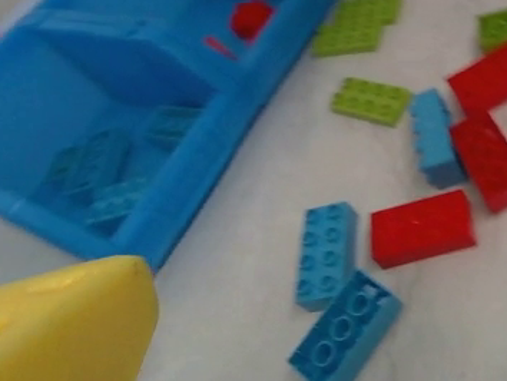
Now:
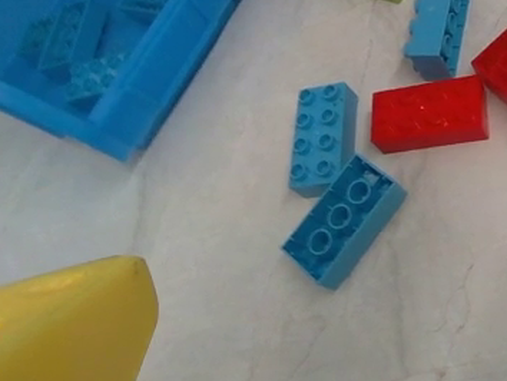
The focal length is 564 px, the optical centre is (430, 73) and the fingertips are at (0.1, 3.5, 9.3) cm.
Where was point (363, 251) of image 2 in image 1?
[363, 362]
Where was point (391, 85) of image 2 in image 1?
[388, 203]
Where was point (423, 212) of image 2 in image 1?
[418, 321]
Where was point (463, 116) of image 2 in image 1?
[452, 228]
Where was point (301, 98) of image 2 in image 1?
[306, 217]
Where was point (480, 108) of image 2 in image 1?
[467, 218]
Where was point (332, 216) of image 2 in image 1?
[335, 329]
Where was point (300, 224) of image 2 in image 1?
[305, 337]
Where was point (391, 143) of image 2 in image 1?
[389, 258]
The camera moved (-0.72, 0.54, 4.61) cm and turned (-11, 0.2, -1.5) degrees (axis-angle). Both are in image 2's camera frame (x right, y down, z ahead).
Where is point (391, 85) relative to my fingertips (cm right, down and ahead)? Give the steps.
Match in image 1: (388, 203)
Lens distortion: small
Without the rotation = (388, 203) rotated by (11, -0.2, 1.5) degrees = (385, 91)
Parallax in x = 385 - 391 = -6 px, too small to triangulate
Estimated depth ~ 35.1 cm
Right of the camera = (x - centre x) * depth / focal length = (391 - 430) * 35.1 / 564 = -2.4 cm
Down from the camera = (y - centre y) * depth / focal length = (85 - 73) * 35.1 / 564 = 0.7 cm
From the fingertips = (right, down, depth) - fingertips = (-2.4, 0.7, 35.1) - (0.1, 3.5, 9.3) = (-2.5, -2.8, 25.8) cm
Between the fingers? no
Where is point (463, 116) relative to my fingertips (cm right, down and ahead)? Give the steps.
Match in image 1: (452, 228)
Lens distortion: small
Without the rotation = (452, 228) rotated by (11, -0.2, 1.5) degrees = (447, 117)
Parallax in x = 447 - 463 = -16 px
Pixels from centre = 447 - 430 = 17 px
Depth = (focal length * move right - pixels from centre * move ahead) / parallax = (564 * (-0.72) - 17 * 4.61) / (-16) = (-406.08 - 78.37) / (-16) = -484.45 / (-16) = 30.3 cm
Right of the camera = (x - centre x) * depth / focal length = (463 - 430) * 30.3 / 564 = 1.8 cm
Down from the camera = (y - centre y) * depth / focal length = (116 - 73) * 30.3 / 564 = 2.3 cm
From the fingertips = (right, down, depth) - fingertips = (1.8, 2.3, 30.3) - (0.1, 3.5, 9.3) = (1.7, -1.2, 21.0) cm
Between the fingers? no
